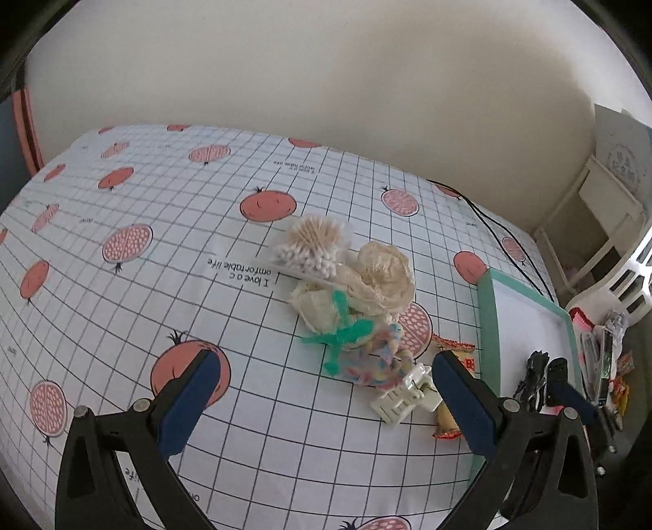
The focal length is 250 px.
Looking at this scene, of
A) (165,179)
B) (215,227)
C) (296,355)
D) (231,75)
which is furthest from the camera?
(231,75)

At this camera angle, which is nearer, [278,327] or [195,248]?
[278,327]

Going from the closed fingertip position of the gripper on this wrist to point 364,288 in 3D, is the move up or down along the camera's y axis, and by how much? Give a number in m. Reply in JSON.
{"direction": "up", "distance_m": 0.028}

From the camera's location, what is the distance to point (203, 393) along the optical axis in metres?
0.084

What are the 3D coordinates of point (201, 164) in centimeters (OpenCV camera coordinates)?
(-19.2, -18.0, 32.7)

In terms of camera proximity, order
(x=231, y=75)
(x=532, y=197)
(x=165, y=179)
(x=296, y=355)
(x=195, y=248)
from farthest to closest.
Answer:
(x=532, y=197) → (x=231, y=75) → (x=165, y=179) → (x=195, y=248) → (x=296, y=355)

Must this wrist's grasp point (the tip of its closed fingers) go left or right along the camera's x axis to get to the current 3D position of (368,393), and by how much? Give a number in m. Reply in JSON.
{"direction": "right", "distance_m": 0.037}

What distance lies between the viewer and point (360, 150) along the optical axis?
1.609ft

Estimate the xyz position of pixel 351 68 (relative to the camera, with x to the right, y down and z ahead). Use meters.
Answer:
(0.052, -0.406, 0.349)

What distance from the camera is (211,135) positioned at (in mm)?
388

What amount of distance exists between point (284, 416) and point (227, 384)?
0.168 feet

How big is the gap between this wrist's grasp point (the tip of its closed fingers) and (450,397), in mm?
70

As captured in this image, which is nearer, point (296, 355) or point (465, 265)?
point (296, 355)

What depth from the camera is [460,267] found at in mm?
309

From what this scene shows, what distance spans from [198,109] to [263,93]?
177 millimetres

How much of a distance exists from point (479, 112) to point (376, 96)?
0.711 ft

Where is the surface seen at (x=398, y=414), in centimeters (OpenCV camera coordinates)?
(5.8, 10.5, 17.0)

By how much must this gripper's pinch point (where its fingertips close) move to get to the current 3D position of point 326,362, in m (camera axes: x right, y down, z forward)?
(0.001, 0.029, 0.060)

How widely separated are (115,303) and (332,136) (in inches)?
19.51

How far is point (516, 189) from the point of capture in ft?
1.465

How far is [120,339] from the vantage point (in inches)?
6.54

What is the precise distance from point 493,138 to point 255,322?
56.7 cm

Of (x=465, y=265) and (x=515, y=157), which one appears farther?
(x=515, y=157)

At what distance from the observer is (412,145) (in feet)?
1.491

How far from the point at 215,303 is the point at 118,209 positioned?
0.733 feet

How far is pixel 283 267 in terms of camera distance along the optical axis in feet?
0.761

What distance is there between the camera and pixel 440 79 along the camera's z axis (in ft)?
1.064
